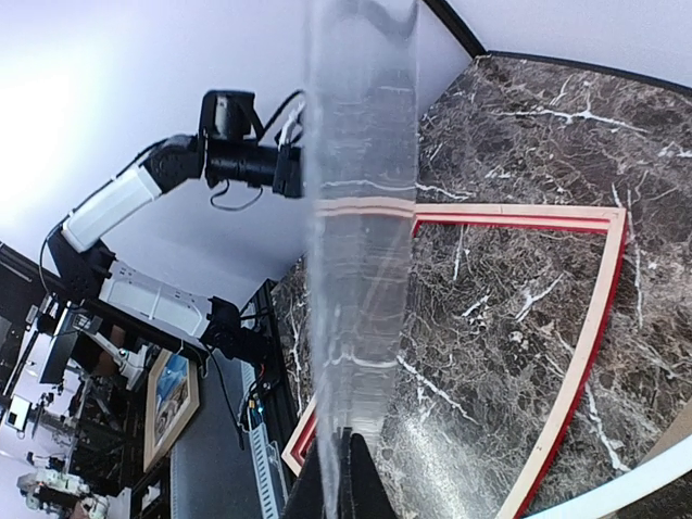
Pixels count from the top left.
The actual distance between the spot at (248, 43) and the spot at (55, 346) is close to 967 millimetres.
The distance between the camera and the spot at (55, 346) comes out to 837 millimetres.
The estimated distance from the spot at (136, 61) to the spot at (380, 461) is 769 millimetres.
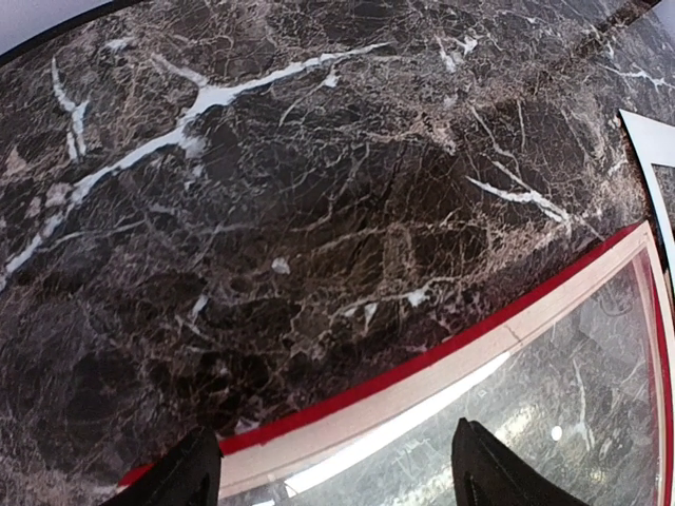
The actual distance between the spot at (184, 410) and the spot at (333, 431) is close to 60 millimetres.
The distance between the camera and the spot at (184, 410) comes out to 128 millimetres.
The estimated distance from the spot at (348, 287) to the spot at (271, 102) is 91 millimetres.
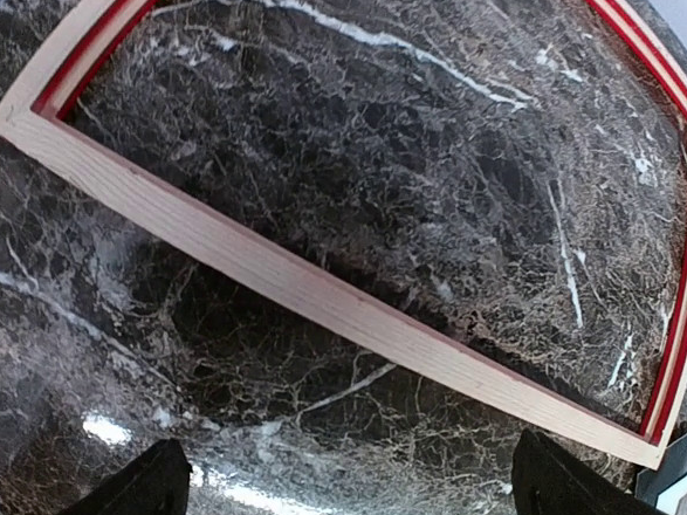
The actual distance between the spot at (109, 219) and the spot at (136, 329) is close to 45 millimetres.
The distance between the camera and the spot at (136, 329) comes out to 141 millimetres.
The estimated distance from the spot at (672, 331) to the spot at (475, 114) is 232 millimetres.
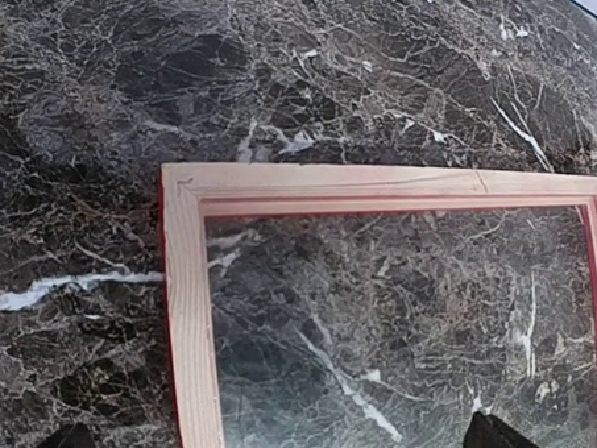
The actual distance between the spot at (447, 347) and the spot at (243, 413) is close to 120 millimetres.
The distance between the camera and the spot at (447, 347) comes out to 241 millimetres.
The estimated distance from the spot at (200, 290) to the spot at (467, 50) is 247 millimetres.
